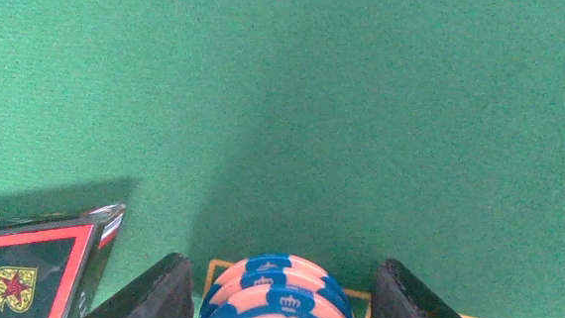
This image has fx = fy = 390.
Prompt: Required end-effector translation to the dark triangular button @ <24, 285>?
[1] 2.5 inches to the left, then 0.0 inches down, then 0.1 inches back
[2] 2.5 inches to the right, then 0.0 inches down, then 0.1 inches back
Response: [1] 2.5 inches to the left, then 0.0 inches down, then 0.1 inches back

